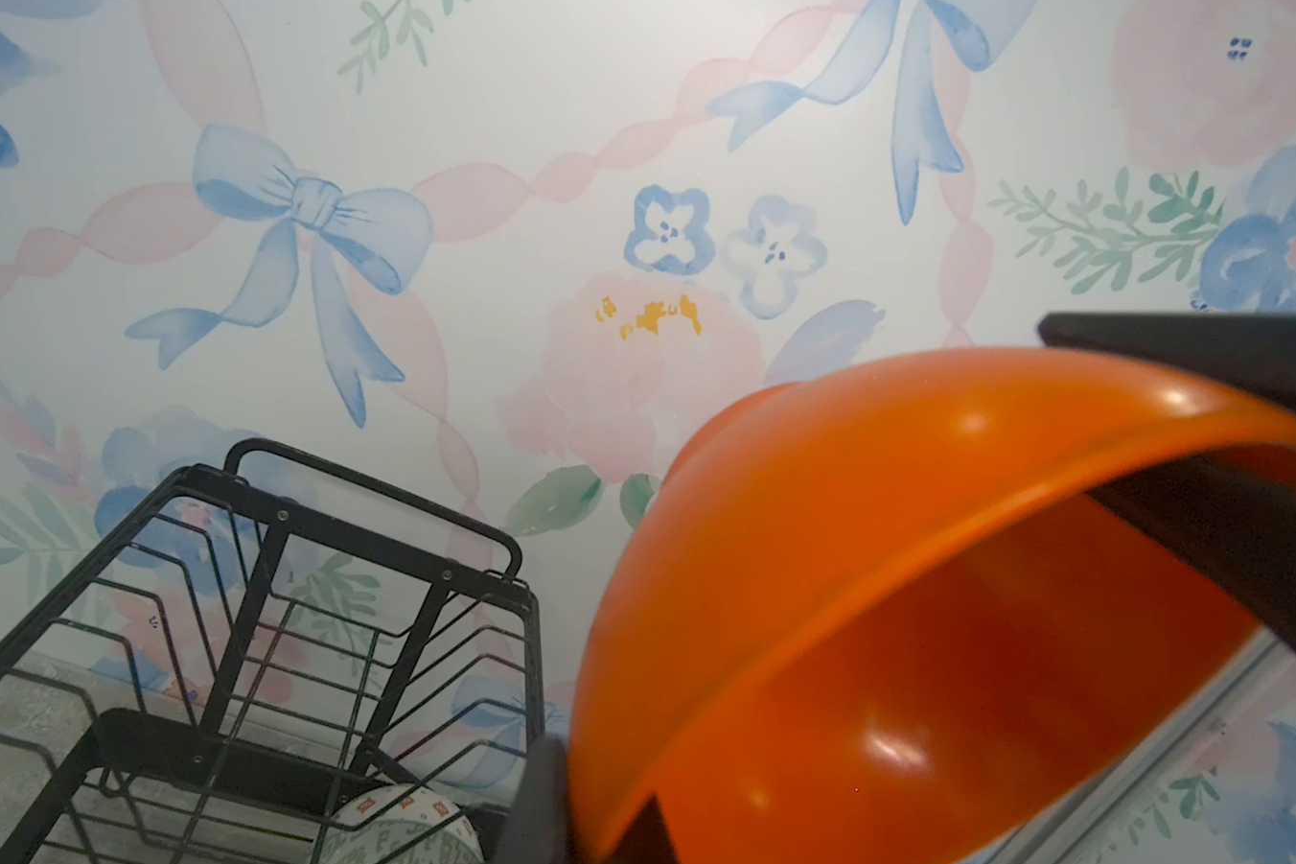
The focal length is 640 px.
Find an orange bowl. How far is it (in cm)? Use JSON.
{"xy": [862, 537], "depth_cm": 6.5}
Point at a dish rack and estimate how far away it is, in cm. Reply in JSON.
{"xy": [102, 808], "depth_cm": 40.8}
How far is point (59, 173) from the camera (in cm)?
38.5
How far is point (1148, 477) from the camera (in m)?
0.078
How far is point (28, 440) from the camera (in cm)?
43.8
